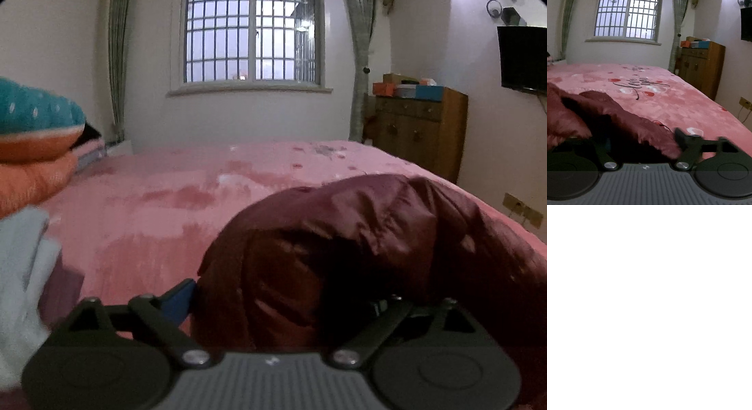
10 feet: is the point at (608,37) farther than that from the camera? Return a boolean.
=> false
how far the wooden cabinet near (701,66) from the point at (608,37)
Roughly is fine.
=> about 7 feet
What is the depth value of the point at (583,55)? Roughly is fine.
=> about 8 feet
